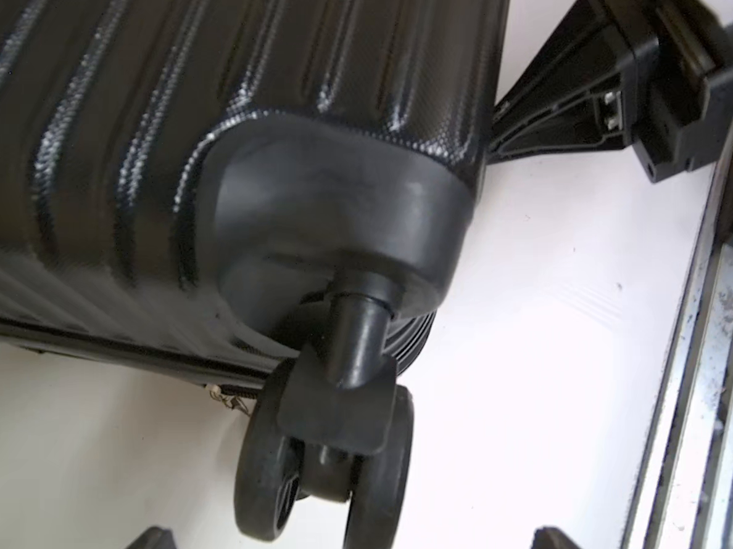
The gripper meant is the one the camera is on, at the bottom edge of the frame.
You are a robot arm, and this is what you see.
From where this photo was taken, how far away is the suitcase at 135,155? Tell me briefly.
Somewhere near 9.7 centimeters.
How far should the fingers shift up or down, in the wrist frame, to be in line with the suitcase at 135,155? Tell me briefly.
About 7.5 centimeters up.
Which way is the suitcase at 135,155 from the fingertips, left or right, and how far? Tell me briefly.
Should be 5.1 centimeters left.
